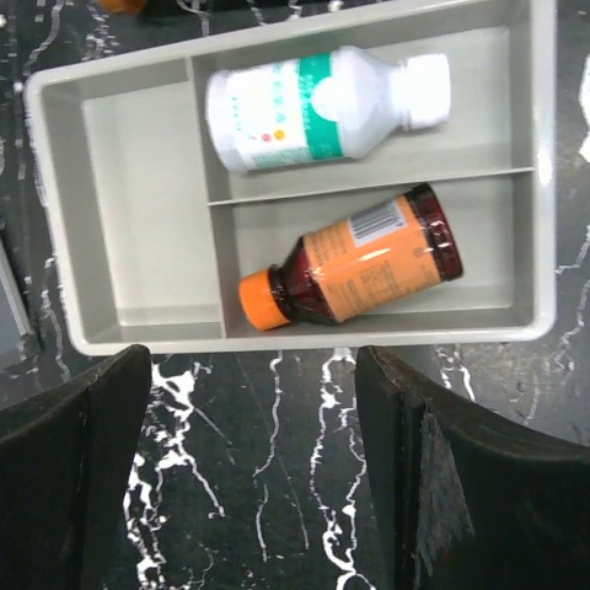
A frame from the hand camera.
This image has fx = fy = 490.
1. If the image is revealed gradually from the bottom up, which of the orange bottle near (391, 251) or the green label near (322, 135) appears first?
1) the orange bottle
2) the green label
1)
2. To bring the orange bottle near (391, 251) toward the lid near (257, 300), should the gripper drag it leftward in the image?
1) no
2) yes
2)
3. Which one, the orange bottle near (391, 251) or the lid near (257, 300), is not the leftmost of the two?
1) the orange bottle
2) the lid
1)
